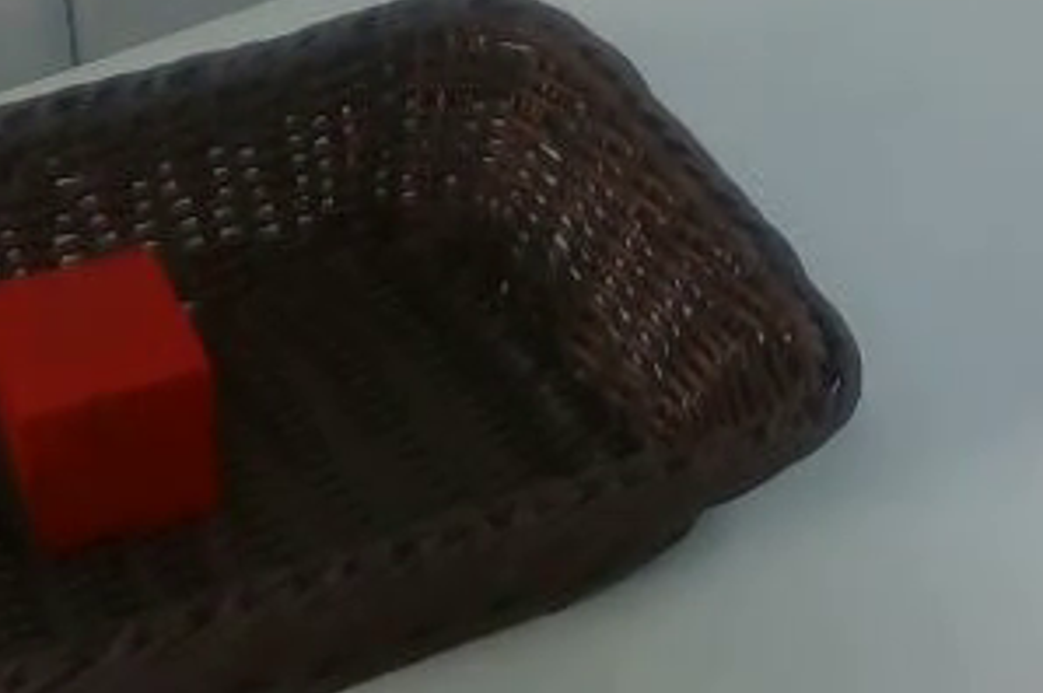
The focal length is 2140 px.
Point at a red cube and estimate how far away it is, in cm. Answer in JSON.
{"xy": [92, 400], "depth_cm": 50.7}
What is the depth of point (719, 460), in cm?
49.3
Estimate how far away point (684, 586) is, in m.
0.557
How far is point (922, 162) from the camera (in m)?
0.660
